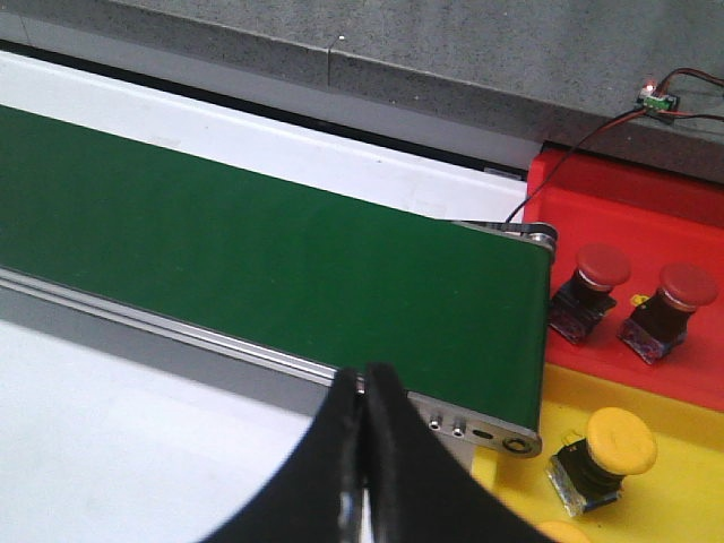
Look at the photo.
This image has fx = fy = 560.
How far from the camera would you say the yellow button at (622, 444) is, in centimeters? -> About 30.2 centimeters.
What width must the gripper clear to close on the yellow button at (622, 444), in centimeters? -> About 3.6 centimeters.
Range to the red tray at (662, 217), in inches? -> About 21.4 inches.
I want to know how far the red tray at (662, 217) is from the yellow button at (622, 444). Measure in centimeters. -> About 31.7 centimeters.
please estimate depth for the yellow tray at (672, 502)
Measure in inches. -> About 14.1 inches.
